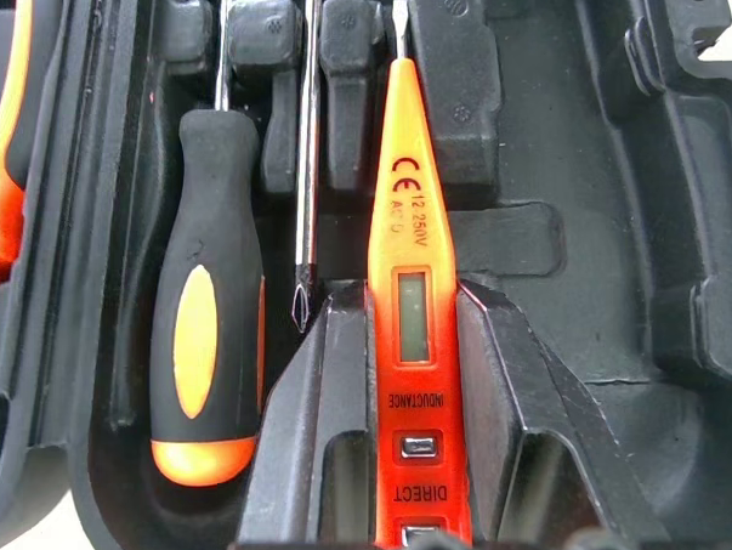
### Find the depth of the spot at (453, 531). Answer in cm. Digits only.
8.1

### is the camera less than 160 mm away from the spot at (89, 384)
Yep

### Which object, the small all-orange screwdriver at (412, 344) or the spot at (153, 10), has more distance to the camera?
spot at (153, 10)

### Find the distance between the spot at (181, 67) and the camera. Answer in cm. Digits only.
11.8

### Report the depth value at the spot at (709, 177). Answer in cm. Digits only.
9.9

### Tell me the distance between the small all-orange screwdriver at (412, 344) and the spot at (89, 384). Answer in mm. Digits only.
66

